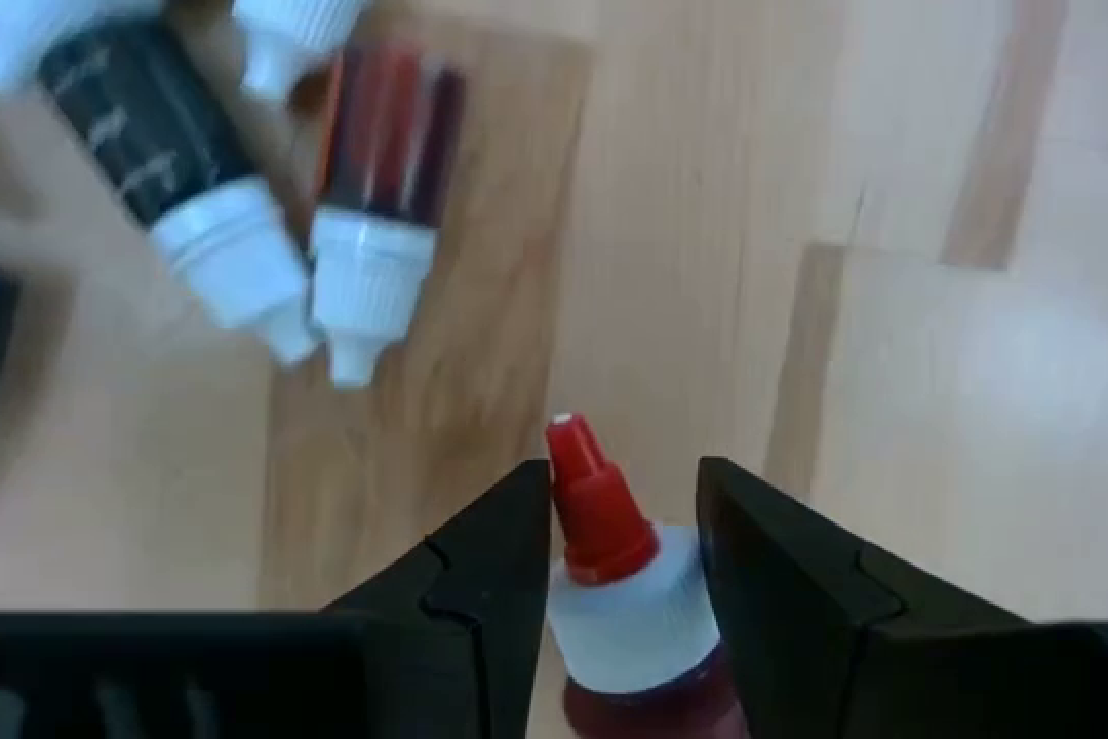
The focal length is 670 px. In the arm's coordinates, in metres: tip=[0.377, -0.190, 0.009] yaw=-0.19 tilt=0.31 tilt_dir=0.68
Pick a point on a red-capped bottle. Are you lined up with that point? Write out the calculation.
Red-capped bottle: pixel (606, 565)
Where the gripper would land: (630, 491)
Error right in the picture: about -0.006 m
Error up in the picture: about -0.009 m
Picture right, in the arm's axes = (cos(yaw), sin(yaw)) = (cos(-0.19), sin(-0.19)) = (0.982, -0.189)
Picture up, in the arm's axes = (-sin(yaw), cos(yaw)) = (0.189, 0.982)
Move = error right * picture right + error up * picture up = -0.006 * (0.982, -0.189) + (-0.009) * (0.189, 0.982) = (-0.008, -0.008) m
New position = tip + move = (0.377, -0.190) + (-0.008, -0.008) = (0.369, -0.198) m
Distance to move = sqrt((-0.008)^2 + (-0.008)^2) = 0.011 m
Lined up (within 0.02 m)? 0.011 < 0.02, so yes
